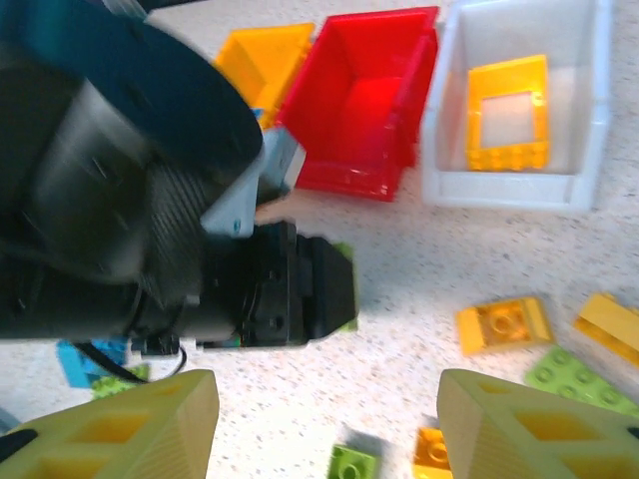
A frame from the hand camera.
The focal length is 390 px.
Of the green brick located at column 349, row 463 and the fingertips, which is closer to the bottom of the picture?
The green brick located at column 349, row 463 is closer to the bottom edge than the fingertips.
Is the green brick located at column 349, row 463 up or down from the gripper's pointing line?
Go down.
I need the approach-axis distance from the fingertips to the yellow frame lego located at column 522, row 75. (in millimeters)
315 millimeters more.
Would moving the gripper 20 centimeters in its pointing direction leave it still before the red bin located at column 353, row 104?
yes
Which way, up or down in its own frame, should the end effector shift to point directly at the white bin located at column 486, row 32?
Move the gripper up.
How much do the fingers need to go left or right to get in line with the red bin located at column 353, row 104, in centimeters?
3.4 centimeters right, approximately.
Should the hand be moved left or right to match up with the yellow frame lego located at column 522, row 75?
My answer: right.
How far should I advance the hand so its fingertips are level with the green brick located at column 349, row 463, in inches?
4.3 inches along the approach axis.
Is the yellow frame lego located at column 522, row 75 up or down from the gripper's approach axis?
It's up in the gripper's frame.
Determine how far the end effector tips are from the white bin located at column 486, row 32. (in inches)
14.6 inches in a straight line.
